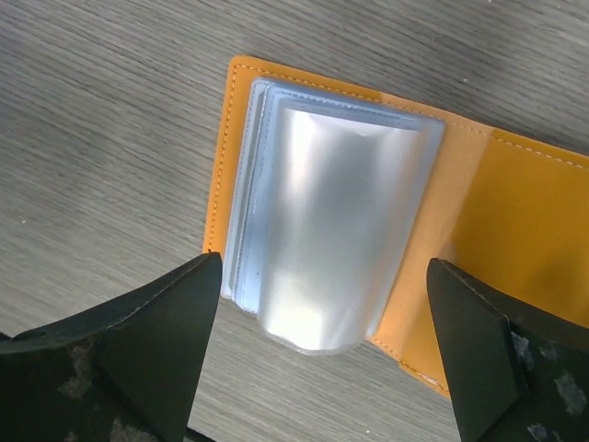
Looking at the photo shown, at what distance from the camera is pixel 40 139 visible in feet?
0.636

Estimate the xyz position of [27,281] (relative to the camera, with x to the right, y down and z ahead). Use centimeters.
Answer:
(-14.5, 3.3, 22.8)

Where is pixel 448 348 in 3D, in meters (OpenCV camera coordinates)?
(0.048, 0.040, 0.121)

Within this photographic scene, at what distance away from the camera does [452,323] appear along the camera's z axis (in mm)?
117

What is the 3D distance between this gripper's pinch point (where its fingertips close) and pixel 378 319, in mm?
36

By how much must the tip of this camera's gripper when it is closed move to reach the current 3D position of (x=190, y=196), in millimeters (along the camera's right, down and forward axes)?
(-56, -28, 33)

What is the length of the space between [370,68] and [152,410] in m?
0.127

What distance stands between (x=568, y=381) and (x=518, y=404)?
0.066 feet

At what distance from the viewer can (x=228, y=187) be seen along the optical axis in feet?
0.560

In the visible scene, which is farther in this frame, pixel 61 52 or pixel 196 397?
pixel 196 397

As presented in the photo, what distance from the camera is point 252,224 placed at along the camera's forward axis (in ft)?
0.516

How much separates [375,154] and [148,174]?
0.107 m

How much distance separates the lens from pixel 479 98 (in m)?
0.137

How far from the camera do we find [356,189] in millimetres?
134

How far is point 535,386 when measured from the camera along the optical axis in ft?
0.229

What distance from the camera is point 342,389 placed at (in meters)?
0.196

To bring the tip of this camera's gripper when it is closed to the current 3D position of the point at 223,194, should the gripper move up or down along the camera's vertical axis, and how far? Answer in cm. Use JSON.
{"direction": "up", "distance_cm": 2.9}

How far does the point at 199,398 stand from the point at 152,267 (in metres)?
0.081

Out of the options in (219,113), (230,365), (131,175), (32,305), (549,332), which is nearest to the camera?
(549,332)

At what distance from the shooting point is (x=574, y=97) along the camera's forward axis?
0.128 metres

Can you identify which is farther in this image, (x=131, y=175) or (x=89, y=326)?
(x=131, y=175)

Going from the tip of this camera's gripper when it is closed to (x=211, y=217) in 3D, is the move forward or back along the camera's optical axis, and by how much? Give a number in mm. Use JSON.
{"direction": "forward", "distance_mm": 32}

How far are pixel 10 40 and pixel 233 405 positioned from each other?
0.665 ft

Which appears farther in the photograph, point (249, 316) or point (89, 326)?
point (249, 316)

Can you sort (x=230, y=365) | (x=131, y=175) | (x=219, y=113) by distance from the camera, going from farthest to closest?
1. (x=230, y=365)
2. (x=131, y=175)
3. (x=219, y=113)

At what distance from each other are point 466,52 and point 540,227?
65mm

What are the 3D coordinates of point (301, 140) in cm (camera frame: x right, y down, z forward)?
(0.3, -2.7, 13.2)
